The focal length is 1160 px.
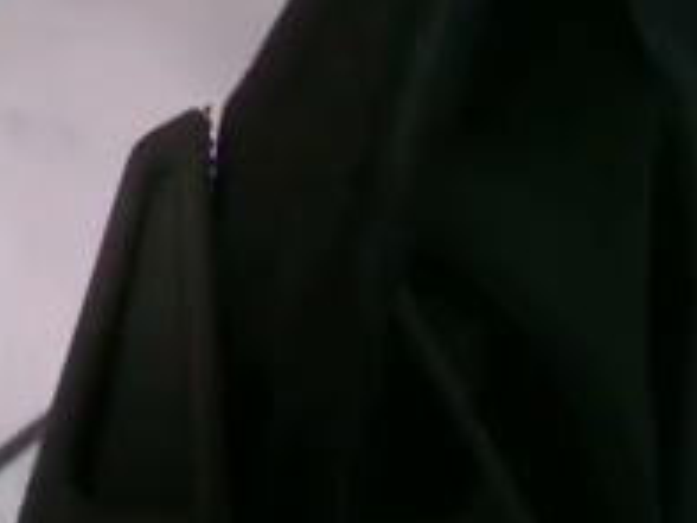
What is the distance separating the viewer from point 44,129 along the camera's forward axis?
1399 mm

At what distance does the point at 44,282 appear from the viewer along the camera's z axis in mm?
1297

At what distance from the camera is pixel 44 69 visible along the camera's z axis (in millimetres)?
1441

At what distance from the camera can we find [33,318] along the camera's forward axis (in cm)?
128.1

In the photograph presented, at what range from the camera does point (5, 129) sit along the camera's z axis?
1.410 m

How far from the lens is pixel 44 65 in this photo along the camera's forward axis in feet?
4.738

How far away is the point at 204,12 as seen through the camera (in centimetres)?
143.8

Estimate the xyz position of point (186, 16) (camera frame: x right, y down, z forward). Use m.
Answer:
(-0.205, -0.312, 1.442)

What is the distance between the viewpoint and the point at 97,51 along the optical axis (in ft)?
4.730

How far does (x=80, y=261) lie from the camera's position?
1.297m
